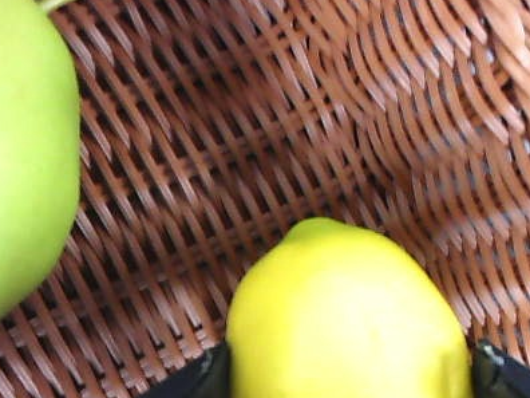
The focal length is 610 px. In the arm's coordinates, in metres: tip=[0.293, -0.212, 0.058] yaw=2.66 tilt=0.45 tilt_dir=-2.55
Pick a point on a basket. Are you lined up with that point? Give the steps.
Basket: pixel (284, 70)
Going straight down, the gripper lands at: (352, 362)
Error right in the image ~ -0.009 m
Error up in the image ~ 0.076 m
Image right, in the arm's axes = (cos(yaw), sin(yaw)) = (cos(2.66), sin(2.66)) = (-0.886, 0.463)
Image up, in the arm's axes = (-sin(yaw), cos(yaw)) = (-0.463, -0.886)
Move = error right * image right + error up * image up = -0.009 * (-0.886, 0.463) + 0.076 * (-0.463, -0.886) = (-0.027, -0.072) m
Target = tip + move = (0.293, -0.212) + (-0.027, -0.072) = (0.266, -0.284) m
Distance to move = sqrt((-0.027)**2 + (-0.072)**2) = 0.077 m
Lined up (within 0.02 m)? 0.077 >= 0.02, so no
